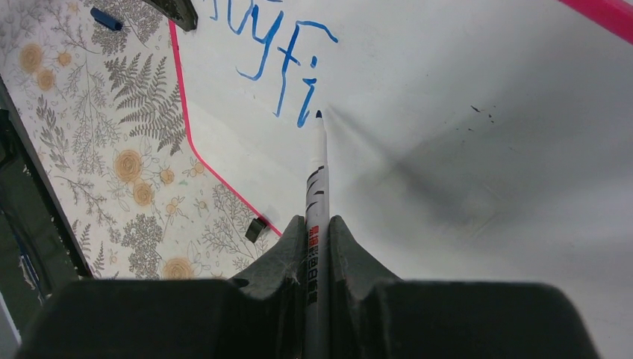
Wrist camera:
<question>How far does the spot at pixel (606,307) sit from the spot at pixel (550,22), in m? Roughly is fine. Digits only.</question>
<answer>0.12</answer>
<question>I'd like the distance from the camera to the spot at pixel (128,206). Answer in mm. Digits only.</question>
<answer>394</answer>
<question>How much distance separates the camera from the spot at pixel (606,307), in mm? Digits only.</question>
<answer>139</answer>
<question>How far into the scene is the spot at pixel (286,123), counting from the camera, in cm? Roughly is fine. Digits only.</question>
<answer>21</answer>
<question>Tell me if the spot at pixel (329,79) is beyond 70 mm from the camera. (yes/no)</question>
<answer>yes</answer>
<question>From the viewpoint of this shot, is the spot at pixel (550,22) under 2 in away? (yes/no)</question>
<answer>no</answer>
